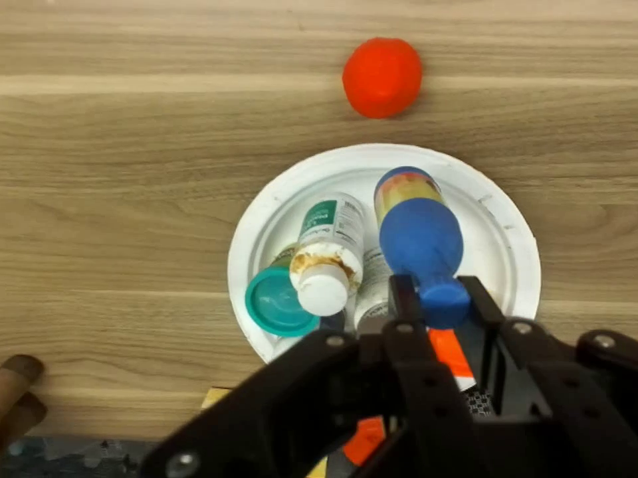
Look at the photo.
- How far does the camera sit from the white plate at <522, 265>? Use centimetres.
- 31.9 cm
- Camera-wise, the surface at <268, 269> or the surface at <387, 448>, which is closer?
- the surface at <387, 448>
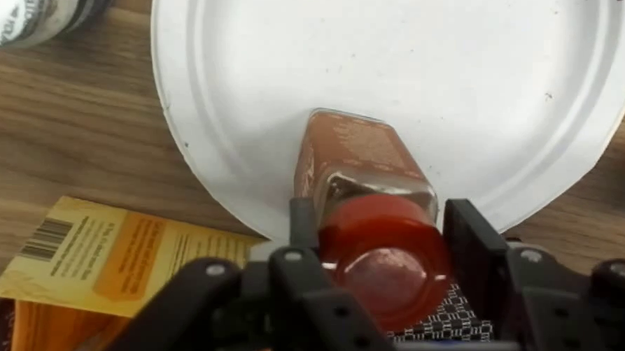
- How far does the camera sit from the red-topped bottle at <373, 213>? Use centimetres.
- 15.4 cm
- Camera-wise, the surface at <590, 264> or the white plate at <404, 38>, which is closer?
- the white plate at <404, 38>
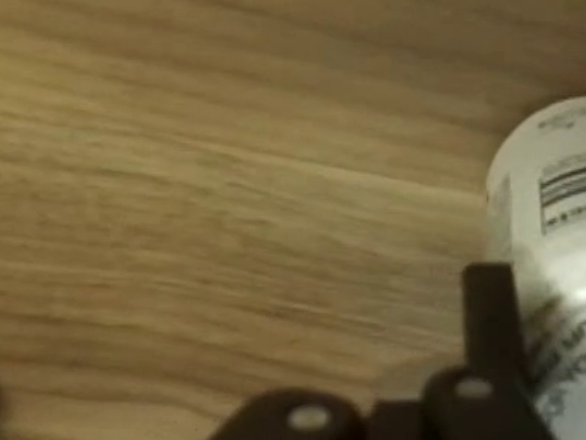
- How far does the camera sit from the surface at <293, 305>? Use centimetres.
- 25.4 cm
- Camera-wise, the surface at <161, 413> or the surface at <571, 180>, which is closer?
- the surface at <571, 180>
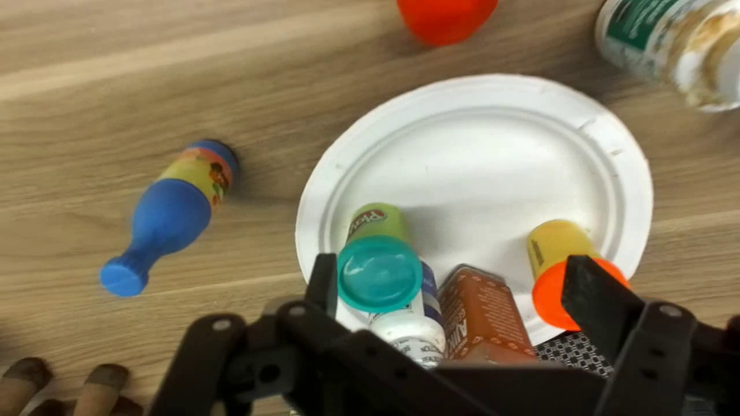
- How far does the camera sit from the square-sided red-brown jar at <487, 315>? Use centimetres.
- 26.0 cm
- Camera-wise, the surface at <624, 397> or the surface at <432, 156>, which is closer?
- the surface at <624, 397>
